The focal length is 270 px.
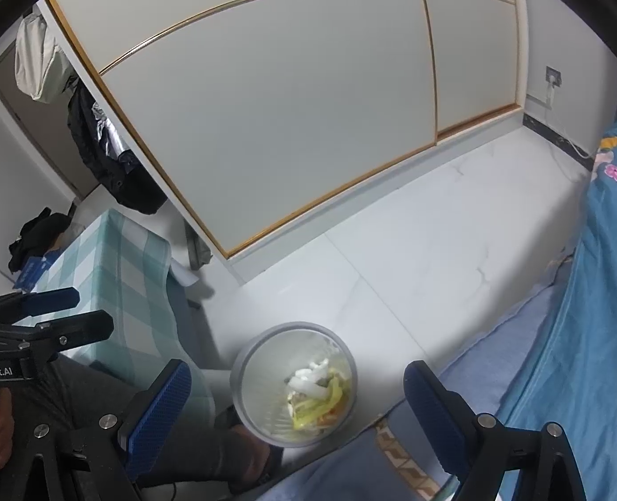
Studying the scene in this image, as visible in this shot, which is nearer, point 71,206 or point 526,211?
point 526,211

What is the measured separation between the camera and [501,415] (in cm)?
14.1

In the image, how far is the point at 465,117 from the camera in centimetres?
83.7

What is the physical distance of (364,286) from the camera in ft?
2.406

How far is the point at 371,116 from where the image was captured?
2.180 feet

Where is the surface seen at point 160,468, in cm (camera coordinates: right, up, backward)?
(-18.9, -27.0, -22.5)

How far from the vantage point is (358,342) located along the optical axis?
643 millimetres

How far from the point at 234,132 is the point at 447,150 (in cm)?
78.2

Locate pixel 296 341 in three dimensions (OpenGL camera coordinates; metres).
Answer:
(-0.022, -0.169, -0.492)

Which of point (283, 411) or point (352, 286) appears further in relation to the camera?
point (352, 286)

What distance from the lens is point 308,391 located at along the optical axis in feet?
1.719

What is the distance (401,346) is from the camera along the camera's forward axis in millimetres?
607

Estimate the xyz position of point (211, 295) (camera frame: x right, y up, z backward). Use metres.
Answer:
(-0.319, -0.143, -0.851)

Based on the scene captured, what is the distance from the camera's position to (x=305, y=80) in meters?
0.520

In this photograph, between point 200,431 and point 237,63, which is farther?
point 237,63

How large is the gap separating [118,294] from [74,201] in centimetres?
255.9

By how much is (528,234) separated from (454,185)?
0.315 m

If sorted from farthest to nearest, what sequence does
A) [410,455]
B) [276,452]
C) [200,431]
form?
[276,452] > [200,431] > [410,455]

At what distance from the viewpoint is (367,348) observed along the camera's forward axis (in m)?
0.627

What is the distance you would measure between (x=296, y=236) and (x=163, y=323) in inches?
18.50

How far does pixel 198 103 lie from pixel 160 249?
0.376 metres

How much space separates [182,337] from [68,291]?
40.8 centimetres

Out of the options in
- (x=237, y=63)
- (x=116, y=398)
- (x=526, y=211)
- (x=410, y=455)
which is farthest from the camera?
(x=526, y=211)
